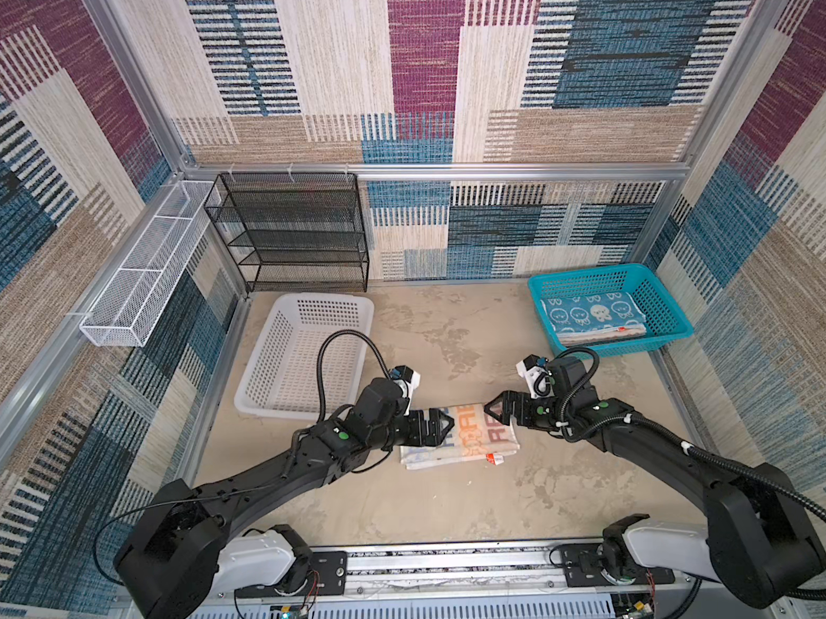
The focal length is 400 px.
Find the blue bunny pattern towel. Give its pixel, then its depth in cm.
(599, 315), 109.9 cm
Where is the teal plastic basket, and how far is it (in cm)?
(665, 322), 104.3 cm
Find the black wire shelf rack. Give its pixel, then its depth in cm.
(285, 231), 111.9 cm
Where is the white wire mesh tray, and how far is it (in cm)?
(174, 231), 87.1 cm
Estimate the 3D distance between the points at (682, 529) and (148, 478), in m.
0.963
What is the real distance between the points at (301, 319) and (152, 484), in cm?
49.3
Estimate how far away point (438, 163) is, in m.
0.970
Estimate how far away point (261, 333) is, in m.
0.987
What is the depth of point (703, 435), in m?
0.949
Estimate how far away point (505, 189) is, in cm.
103.6
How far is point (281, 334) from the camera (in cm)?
104.7
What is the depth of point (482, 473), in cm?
86.9
